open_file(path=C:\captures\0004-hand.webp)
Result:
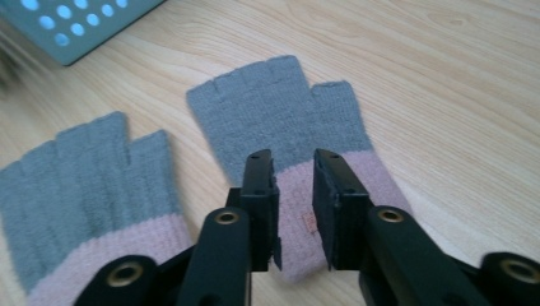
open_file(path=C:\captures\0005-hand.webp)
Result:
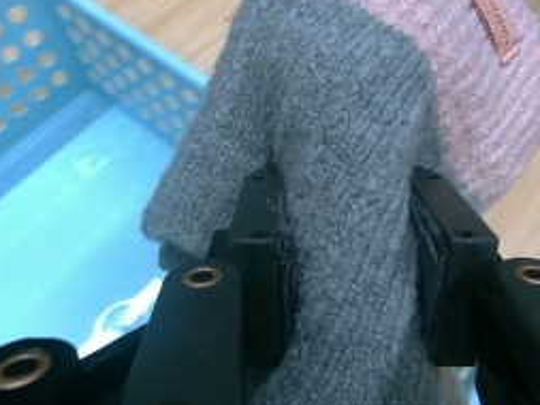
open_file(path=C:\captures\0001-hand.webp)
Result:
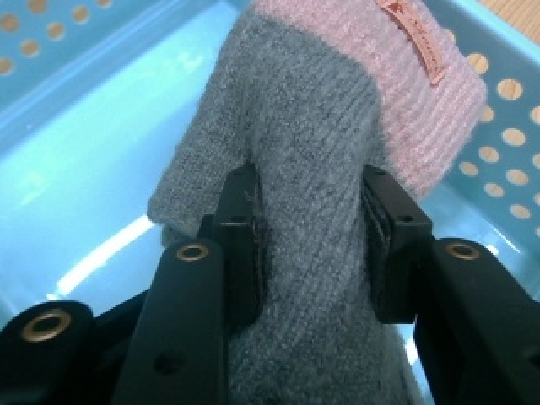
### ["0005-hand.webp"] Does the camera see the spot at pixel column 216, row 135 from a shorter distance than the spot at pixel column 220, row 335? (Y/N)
N

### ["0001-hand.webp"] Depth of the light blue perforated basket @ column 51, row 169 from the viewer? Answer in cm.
18.8 cm

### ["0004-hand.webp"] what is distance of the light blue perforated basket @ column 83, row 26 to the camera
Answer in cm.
22.9 cm

